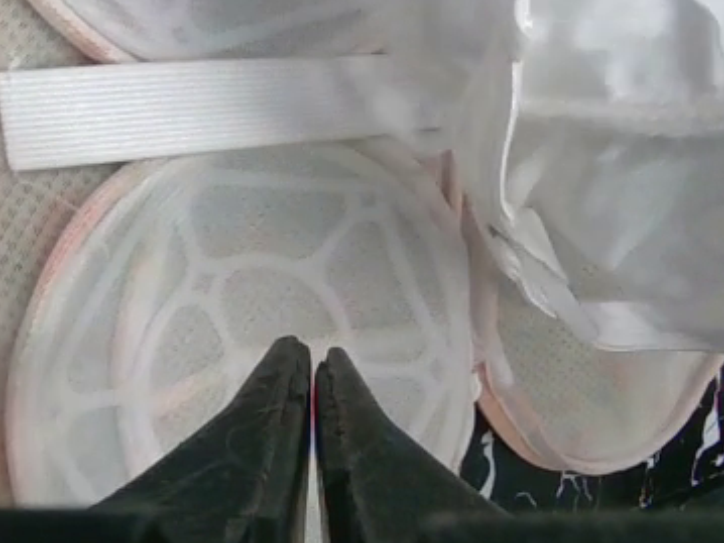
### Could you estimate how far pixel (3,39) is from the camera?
Around 19.2cm.

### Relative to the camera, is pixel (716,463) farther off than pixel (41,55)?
Yes.

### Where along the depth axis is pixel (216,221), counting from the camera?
Around 23.3cm.

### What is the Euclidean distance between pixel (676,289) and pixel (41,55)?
Around 14.8cm.

